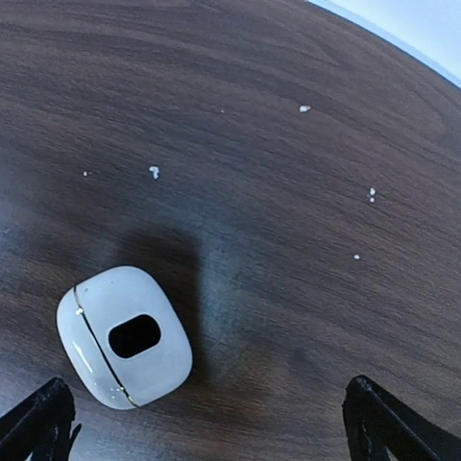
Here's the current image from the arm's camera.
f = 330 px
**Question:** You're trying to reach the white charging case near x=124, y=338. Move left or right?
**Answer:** Left

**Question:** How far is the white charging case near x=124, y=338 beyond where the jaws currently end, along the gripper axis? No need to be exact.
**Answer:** Approx. 0.02 m

